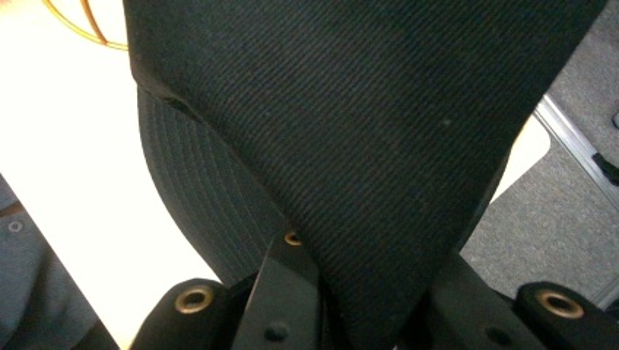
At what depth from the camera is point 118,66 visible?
407 millimetres

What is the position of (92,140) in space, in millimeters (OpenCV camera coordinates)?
(-266, -43, 388)

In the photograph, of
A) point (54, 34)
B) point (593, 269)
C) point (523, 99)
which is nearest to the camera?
point (523, 99)

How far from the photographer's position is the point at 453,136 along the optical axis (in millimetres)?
62

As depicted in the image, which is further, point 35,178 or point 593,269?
point 593,269

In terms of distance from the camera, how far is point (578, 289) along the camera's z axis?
1074 mm

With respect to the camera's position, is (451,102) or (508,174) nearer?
(451,102)

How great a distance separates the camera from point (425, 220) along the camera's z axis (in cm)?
6.4

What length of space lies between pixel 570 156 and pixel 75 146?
145.7 centimetres

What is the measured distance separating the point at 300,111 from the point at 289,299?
0.039m

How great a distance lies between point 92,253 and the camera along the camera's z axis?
368mm

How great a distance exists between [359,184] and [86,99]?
0.449 m

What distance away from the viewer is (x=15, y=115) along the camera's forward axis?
0.383m

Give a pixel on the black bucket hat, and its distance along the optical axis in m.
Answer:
[351, 131], 0.067 m

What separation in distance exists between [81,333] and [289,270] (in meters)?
0.514

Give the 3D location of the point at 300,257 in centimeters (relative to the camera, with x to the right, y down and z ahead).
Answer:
(-0.2, 2.0, 7.7)

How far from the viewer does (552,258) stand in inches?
42.73

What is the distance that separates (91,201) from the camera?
1.237 ft
